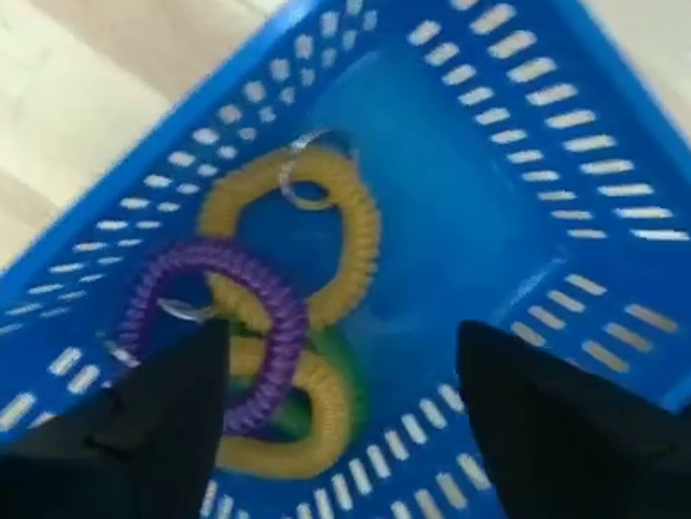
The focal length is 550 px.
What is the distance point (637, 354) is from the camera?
13.5cm

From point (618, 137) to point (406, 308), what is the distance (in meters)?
0.075

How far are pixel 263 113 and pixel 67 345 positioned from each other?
3.32 inches

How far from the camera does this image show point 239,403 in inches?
5.46

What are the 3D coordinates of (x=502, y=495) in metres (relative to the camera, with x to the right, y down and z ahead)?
(0.025, 0.037, 0.091)

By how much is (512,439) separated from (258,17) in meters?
0.125

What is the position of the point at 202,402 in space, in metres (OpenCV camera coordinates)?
(-0.022, 0.021, 0.082)

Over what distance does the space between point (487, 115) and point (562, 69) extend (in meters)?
0.036

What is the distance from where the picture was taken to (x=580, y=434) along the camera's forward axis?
0.071 m

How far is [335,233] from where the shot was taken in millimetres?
163

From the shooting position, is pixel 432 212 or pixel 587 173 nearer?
pixel 587 173

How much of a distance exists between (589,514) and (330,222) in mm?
107

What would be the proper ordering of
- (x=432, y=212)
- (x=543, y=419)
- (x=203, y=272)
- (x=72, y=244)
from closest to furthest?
1. (x=543, y=419)
2. (x=72, y=244)
3. (x=203, y=272)
4. (x=432, y=212)

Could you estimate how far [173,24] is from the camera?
14.9 cm

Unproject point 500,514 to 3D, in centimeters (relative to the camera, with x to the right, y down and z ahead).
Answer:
(3.5, 5.8, 13.0)

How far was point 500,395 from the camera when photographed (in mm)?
90

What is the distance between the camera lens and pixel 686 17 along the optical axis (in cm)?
16.9

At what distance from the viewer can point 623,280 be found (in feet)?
0.498

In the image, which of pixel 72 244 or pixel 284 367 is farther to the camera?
pixel 284 367

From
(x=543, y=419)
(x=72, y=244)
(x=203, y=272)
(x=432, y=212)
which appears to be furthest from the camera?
(x=432, y=212)

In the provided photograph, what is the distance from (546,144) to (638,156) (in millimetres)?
25

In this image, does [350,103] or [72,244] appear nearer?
[72,244]

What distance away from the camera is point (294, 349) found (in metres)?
0.136
